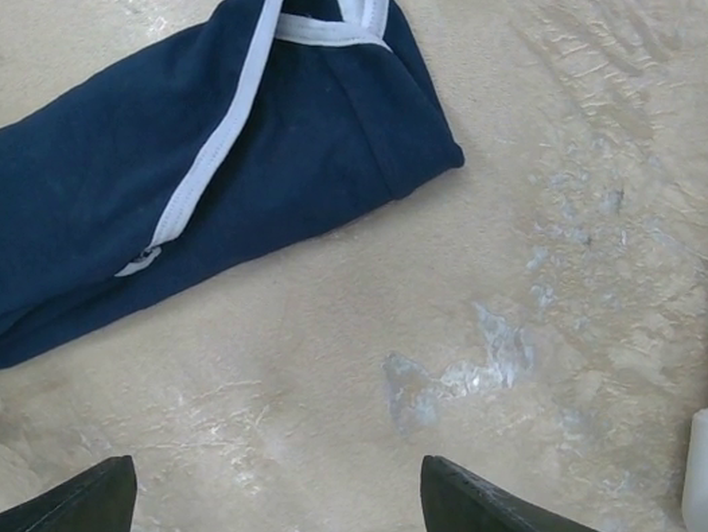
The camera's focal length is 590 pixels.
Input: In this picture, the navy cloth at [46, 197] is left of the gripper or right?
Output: left
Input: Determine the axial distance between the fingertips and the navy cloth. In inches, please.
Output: 3.9 inches
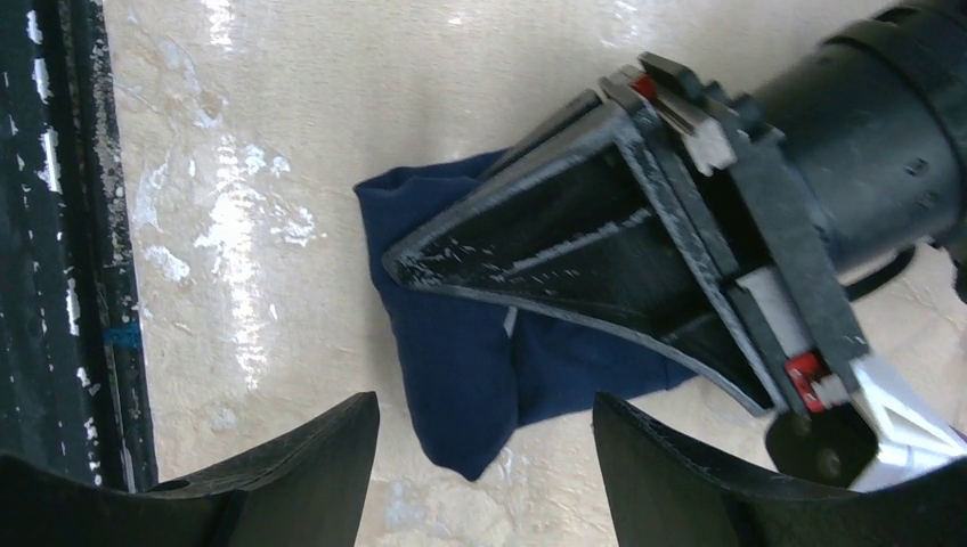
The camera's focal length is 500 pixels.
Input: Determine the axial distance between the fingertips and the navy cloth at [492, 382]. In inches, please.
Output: 0.5 inches
